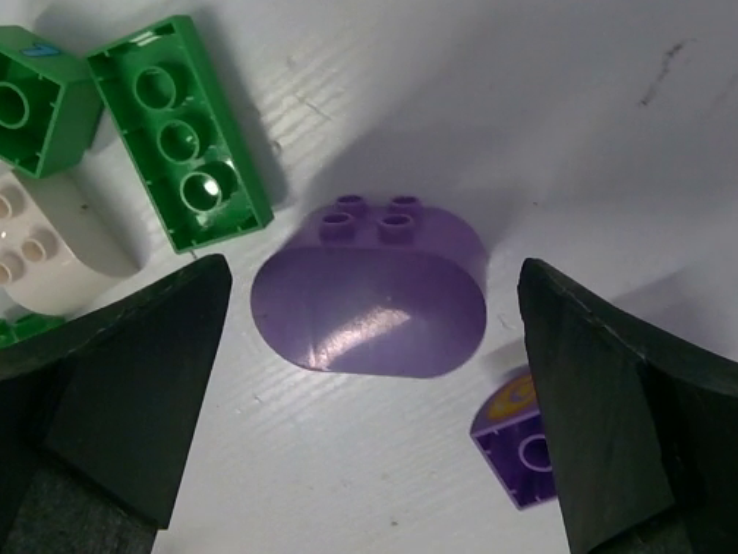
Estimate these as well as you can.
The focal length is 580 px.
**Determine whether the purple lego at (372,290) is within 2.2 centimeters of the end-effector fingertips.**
yes

